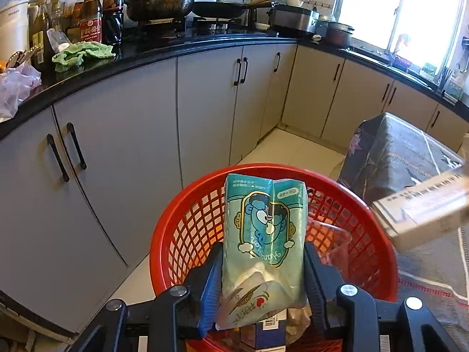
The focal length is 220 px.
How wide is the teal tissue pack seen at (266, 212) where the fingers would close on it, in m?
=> Approx. 0.039 m.
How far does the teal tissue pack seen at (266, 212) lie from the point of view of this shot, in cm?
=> Approx. 11.9 cm.
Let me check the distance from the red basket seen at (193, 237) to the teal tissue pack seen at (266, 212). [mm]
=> Approx. 125 mm.
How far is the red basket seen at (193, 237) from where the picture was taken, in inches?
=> Approx. 8.5 in.
